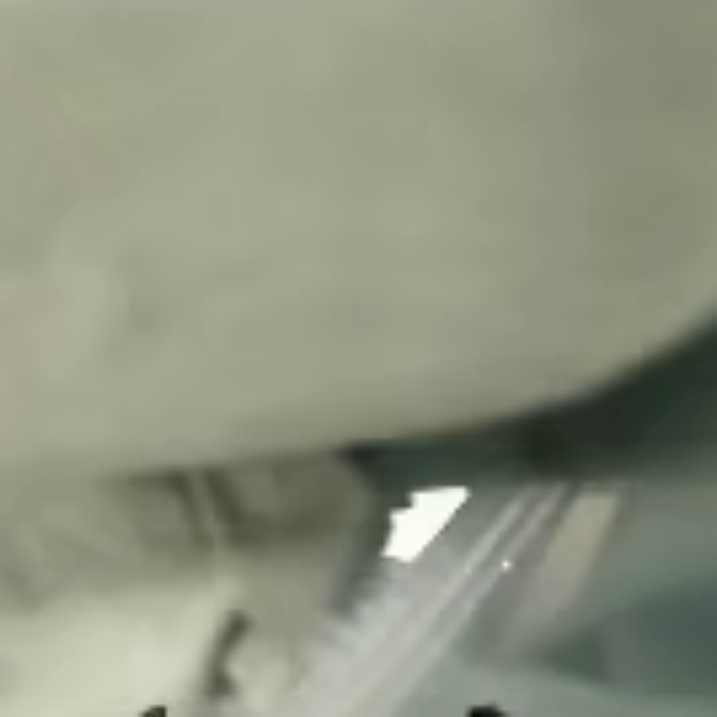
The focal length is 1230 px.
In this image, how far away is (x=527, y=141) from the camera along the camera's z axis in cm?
14.0

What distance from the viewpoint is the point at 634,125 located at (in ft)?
0.44

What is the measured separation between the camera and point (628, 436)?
15.6 cm

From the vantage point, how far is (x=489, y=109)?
14.0cm

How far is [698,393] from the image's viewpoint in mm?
148

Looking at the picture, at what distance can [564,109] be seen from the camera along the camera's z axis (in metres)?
0.14

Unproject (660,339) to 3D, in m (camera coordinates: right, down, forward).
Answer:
(0.035, -0.002, 0.147)

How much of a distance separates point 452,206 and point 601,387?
0.096ft

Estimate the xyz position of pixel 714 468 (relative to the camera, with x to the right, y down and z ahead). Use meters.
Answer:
(0.044, 0.014, 0.152)

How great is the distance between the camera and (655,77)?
0.429 feet

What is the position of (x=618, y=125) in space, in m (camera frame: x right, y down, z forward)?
(0.027, -0.024, 0.135)

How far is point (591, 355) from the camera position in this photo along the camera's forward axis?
15.2 centimetres

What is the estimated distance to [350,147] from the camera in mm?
150
